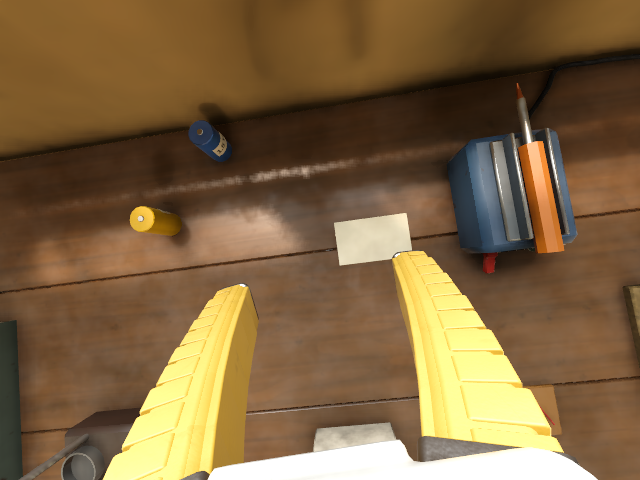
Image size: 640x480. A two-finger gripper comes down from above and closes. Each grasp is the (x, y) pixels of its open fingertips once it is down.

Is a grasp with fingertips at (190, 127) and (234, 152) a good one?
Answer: No

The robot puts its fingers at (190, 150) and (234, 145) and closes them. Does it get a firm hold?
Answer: Yes

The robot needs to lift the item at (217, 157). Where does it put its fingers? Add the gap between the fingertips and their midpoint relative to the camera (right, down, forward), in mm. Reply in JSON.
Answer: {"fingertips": [[185, 144], [239, 141]], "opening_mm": 77, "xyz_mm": [-146, -131, 360]}

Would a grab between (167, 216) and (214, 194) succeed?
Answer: No

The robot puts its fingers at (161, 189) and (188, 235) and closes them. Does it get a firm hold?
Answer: No

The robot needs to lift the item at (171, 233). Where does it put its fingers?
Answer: [[153, 241], [162, 202]]

